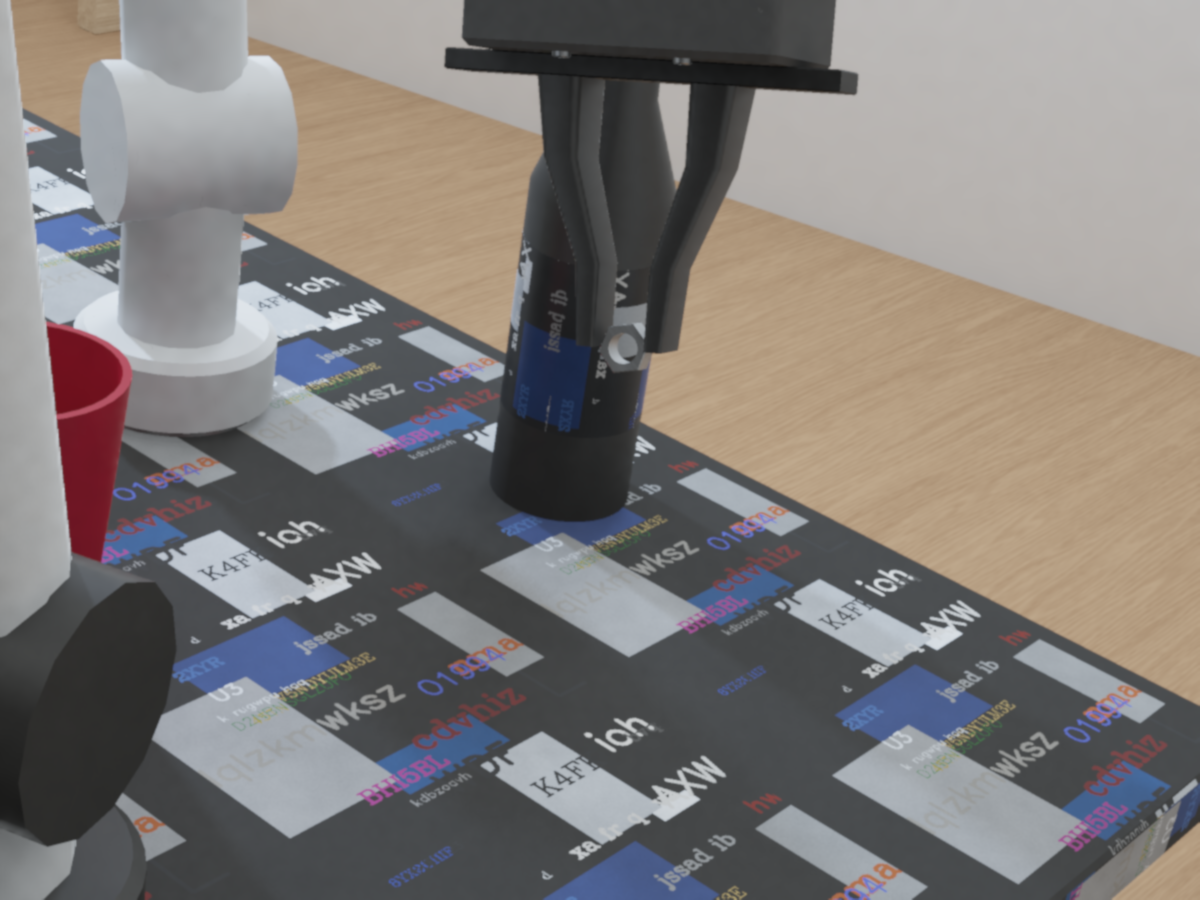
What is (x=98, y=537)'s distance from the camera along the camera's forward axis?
75.3 cm

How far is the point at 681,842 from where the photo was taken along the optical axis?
2.435ft

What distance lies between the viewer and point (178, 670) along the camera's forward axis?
789 millimetres

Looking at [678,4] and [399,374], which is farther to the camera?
[399,374]

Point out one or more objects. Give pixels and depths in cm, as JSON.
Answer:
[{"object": "nut", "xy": [612, 351], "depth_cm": 61.3}]

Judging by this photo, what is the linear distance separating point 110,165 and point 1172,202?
2.871 m

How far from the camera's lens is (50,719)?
567 millimetres

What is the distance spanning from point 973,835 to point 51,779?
1.106 ft

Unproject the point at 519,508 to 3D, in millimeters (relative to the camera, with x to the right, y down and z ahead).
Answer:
(-34, 24, 926)

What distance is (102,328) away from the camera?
944 mm

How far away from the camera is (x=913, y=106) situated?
3698 mm

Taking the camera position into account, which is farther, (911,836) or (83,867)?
(911,836)

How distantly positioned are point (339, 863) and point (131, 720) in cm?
12.1

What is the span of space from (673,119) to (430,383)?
9.764 ft

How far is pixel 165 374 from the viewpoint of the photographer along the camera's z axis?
923mm

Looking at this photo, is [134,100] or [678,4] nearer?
[678,4]

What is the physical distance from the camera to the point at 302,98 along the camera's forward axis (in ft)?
13.388

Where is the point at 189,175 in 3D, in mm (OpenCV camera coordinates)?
(-166, -111, 892)
